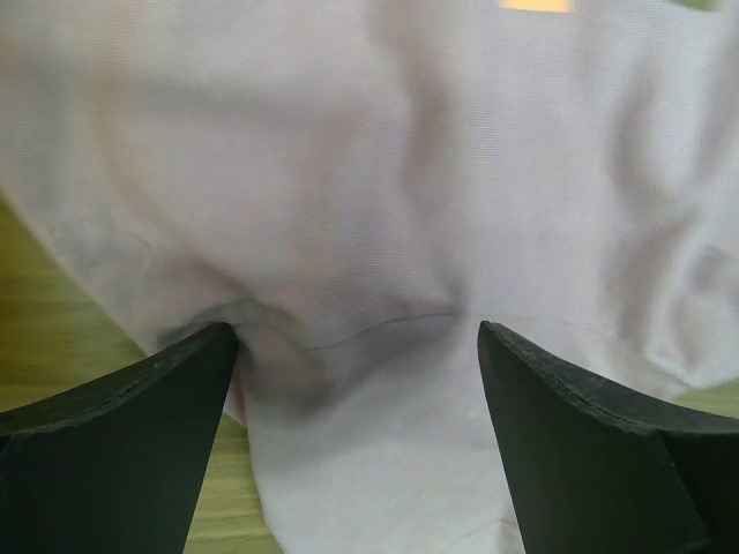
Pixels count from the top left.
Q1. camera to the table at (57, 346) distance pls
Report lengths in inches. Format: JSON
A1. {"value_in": 5.5}

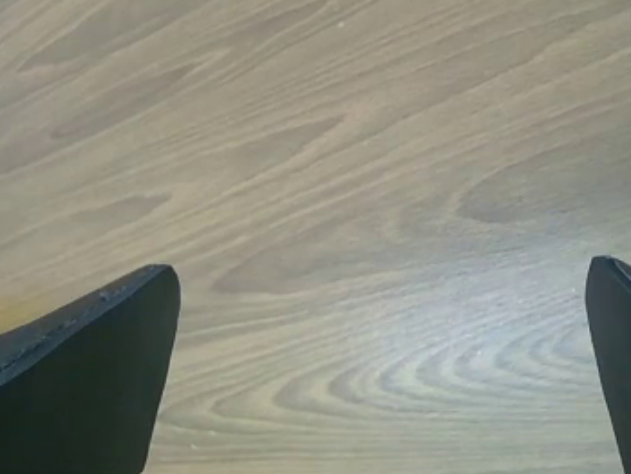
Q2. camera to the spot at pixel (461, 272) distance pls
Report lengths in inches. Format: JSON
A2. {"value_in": 12.3}

